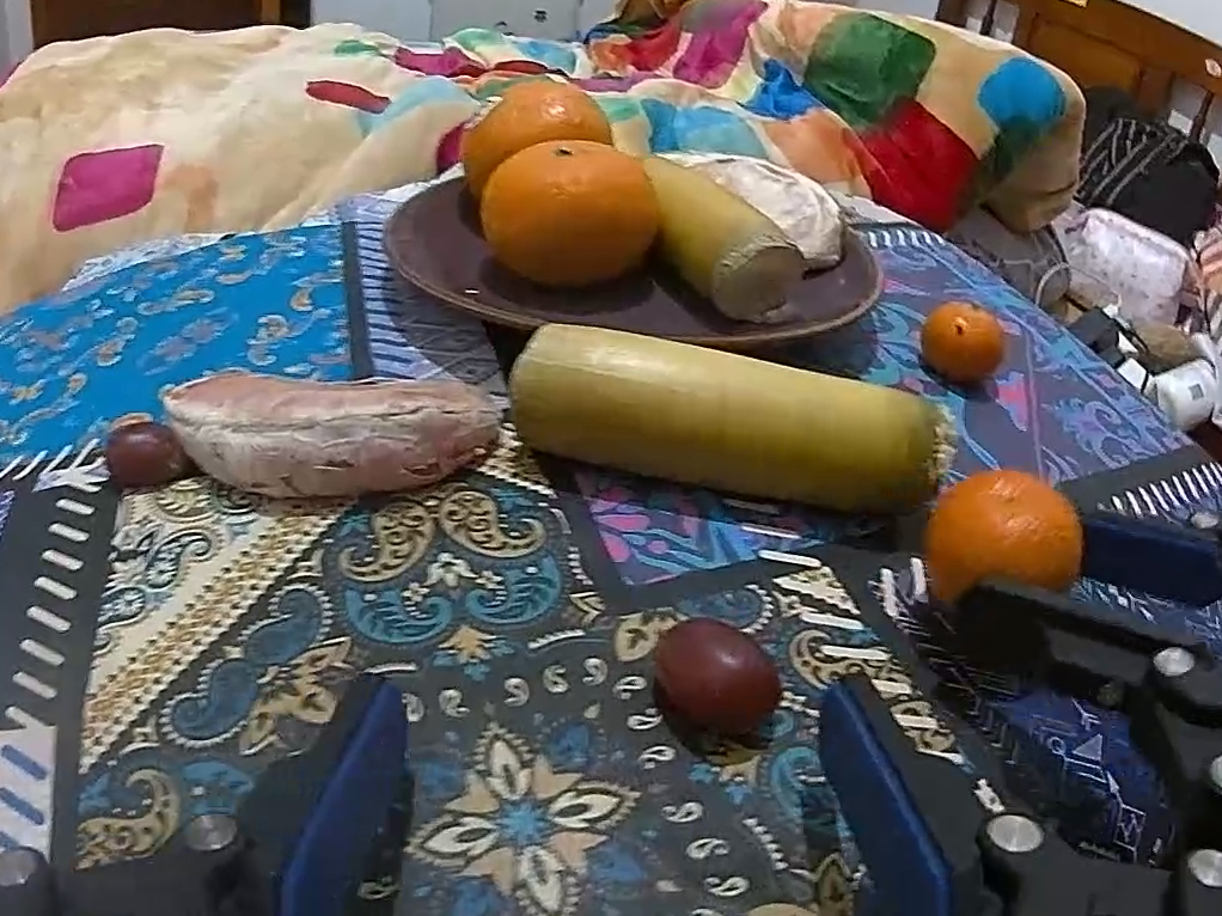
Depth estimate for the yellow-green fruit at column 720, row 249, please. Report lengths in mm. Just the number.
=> 233
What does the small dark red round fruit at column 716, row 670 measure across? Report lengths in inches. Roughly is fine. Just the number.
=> 1
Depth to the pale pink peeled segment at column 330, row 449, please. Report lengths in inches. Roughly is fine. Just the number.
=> 7
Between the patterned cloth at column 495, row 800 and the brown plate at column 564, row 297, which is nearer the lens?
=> patterned cloth
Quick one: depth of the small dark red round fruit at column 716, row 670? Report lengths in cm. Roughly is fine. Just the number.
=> 13
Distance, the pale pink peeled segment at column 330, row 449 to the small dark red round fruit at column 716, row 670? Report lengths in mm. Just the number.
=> 103
